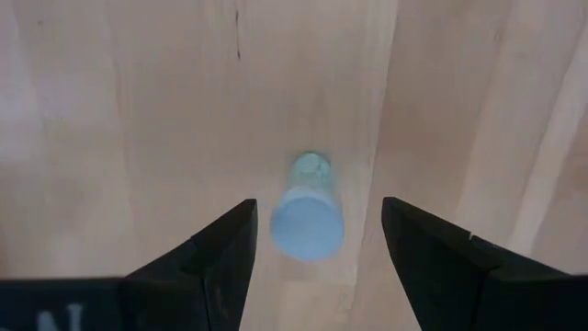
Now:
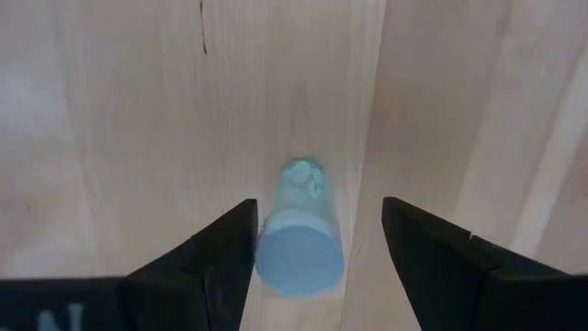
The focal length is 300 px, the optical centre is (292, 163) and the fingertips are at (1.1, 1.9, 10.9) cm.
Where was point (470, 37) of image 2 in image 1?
[471, 44]
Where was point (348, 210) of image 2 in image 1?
[359, 202]
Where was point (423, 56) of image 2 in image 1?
[428, 63]
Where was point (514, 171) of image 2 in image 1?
[511, 168]
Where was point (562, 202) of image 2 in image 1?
[559, 197]
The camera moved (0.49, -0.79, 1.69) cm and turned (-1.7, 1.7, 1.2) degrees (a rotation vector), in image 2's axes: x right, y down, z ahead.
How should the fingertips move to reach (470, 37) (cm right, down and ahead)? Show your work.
Same point in image 1: (471, 44)
Lens distortion: small
Corrected for the turn = (471, 44) rotated by (1.7, -1.7, -1.2) degrees = (459, 32)
Parallax in x = 459 - 470 = -11 px
Pixels from centre = 459 - 292 = 167 px
Depth = (focal length * move right - pixels from centre * move ahead) / parallax = (300 * 0.49 - 167 * 1.69) / (-11) = (147 - 282.23) / (-11) = -135.23 / (-11) = 12.3 cm
Right of the camera: about 7.5 cm
Down from the camera: about -5.3 cm
Offset = (right, down, depth) - fingertips = (7.5, -5.3, 12.3) - (1.1, 1.9, 10.9) = (6.4, -7.2, 1.4) cm
Would closing now pinch that exact spot? no
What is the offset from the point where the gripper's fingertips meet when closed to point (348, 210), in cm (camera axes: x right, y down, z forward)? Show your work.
Same point in image 1: (359, 202)
Lens distortion: small
Corrected for the turn = (359, 202) rotated by (1.7, -1.7, -1.2) degrees = (350, 191)
Parallax in y = 191 - 210 = -19 px
Pixels from centre = 191 - 163 = 28 px
Depth = (focal length * move down - pixels from centre * move ahead) / parallax = (300 * (-0.79) - 28 * 1.69) / (-19) = (-237 - 47.32) / (-19) = -284.32 / (-19) = 15.0 cm
Right of the camera = (x - centre x) * depth / focal length = (348 - 292) * 15.0 / 300 = 2.8 cm
Down from the camera = (y - centre y) * depth / focal length = (210 - 163) * 15.0 / 300 = 2.4 cm
Offset = (right, down, depth) - fingertips = (2.8, 2.4, 15.0) - (1.1, 1.9, 10.9) = (1.7, 0.5, 4.1) cm
Would closing now pinch that exact spot? no
